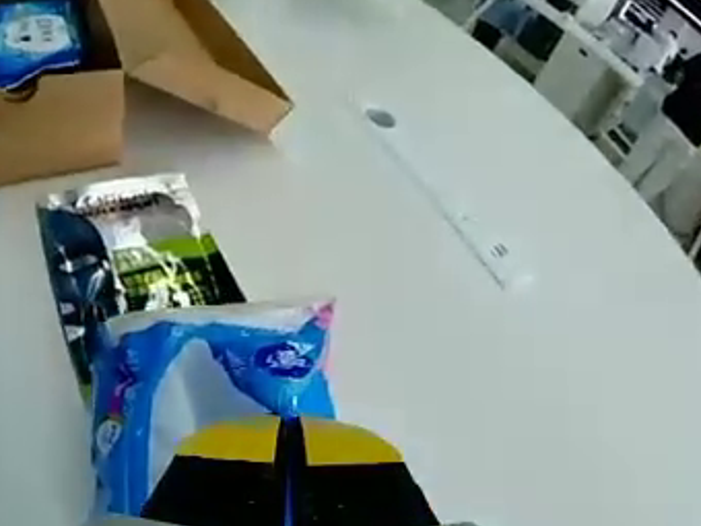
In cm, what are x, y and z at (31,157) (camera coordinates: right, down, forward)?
(-22.6, -7.0, 24.4)

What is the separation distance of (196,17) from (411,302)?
1.354ft

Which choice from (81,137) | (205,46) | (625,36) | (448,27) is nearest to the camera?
(81,137)

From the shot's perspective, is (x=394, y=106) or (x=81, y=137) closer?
(x=81, y=137)

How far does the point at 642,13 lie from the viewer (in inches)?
170.10

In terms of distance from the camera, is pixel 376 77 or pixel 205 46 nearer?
pixel 205 46

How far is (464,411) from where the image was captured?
301 mm

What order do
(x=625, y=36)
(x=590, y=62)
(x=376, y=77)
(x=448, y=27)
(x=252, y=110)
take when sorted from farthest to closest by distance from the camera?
1. (x=625, y=36)
2. (x=590, y=62)
3. (x=448, y=27)
4. (x=376, y=77)
5. (x=252, y=110)

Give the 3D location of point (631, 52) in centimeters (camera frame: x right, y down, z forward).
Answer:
(344.4, -228.8, 393.4)

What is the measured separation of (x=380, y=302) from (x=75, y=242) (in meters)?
0.224

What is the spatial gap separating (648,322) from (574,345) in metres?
0.202

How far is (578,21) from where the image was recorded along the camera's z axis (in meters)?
4.179

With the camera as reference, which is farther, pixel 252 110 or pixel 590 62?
pixel 590 62

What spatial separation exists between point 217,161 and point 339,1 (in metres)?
0.618

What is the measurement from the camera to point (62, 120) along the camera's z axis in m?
0.238

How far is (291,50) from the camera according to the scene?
540 mm

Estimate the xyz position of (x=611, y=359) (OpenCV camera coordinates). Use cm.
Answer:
(28.5, 11.2, 40.7)

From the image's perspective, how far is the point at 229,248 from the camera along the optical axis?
30.5cm

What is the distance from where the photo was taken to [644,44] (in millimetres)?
3952

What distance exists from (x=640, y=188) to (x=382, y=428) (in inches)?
109.06

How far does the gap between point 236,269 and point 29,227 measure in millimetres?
152

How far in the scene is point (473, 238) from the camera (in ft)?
1.415

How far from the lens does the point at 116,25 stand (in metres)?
0.280
